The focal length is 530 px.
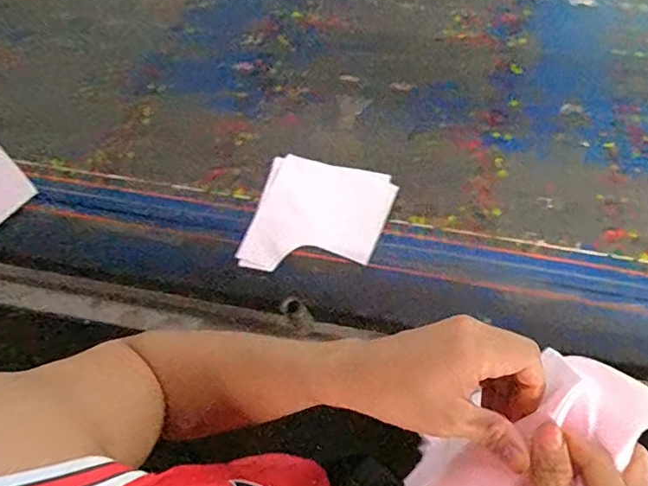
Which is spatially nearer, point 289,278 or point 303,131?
point 289,278

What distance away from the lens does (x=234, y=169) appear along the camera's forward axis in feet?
2.34

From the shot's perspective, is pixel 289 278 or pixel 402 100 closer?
pixel 289 278

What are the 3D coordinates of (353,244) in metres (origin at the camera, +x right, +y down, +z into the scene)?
(0.038, 0.002, 0.633)

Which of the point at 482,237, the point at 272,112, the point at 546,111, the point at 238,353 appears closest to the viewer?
the point at 238,353

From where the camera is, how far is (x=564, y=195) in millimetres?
618

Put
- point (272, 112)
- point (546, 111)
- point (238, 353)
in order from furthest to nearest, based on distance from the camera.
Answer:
point (272, 112), point (546, 111), point (238, 353)

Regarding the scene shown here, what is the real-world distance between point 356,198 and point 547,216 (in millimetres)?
234

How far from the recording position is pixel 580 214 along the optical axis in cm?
60.4

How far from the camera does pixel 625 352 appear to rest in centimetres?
52.8

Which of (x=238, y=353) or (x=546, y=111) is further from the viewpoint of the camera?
(x=546, y=111)

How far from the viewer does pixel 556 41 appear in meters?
0.73

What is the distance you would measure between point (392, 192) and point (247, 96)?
0.26 m

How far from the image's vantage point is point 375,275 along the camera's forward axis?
0.62 meters

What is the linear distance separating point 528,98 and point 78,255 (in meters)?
0.61

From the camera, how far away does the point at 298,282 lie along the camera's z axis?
0.64 meters

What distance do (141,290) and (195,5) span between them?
1.507 ft

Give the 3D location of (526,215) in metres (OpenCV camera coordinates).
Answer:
(0.246, -0.033, 0.614)

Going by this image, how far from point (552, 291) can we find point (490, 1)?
1.550ft

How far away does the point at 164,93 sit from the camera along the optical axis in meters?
0.79

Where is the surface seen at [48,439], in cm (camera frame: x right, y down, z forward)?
(-14.3, 10.5, 30.1)

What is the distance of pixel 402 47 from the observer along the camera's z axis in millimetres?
764

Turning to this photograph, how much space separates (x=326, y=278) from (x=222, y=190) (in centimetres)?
18.3
